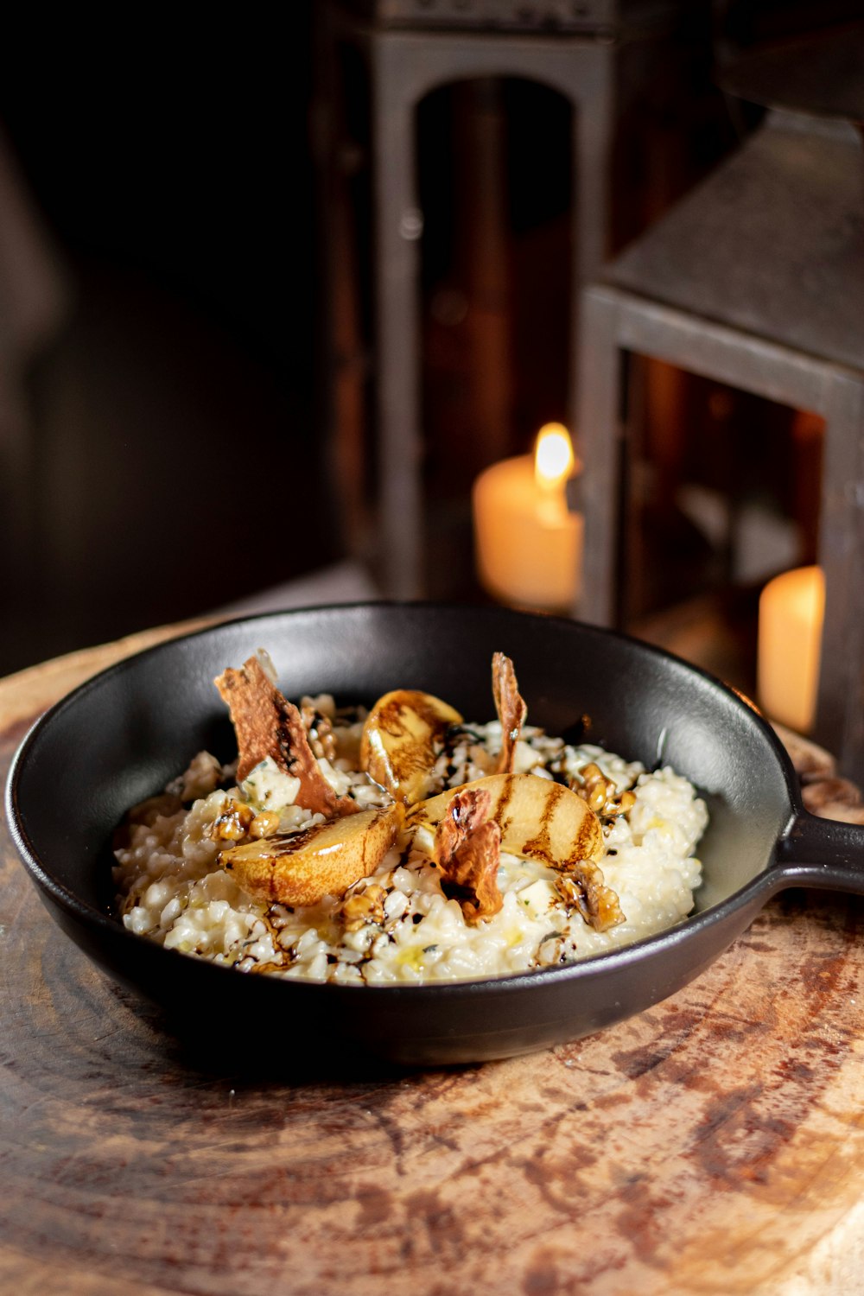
Comparing the caramelized pear wedge at pixel x=536, y=836 with the black bowl interior by longest dimension, the larger is the black bowl interior.
Measured in 3D, the distance from the black bowl interior at pixel x=373, y=663 to the caramelized pear wedge at pixel x=536, y=836 is 11.5 centimeters.
Physically, the lit candle at pixel x=530, y=526 is about 7.7 centimeters in length.
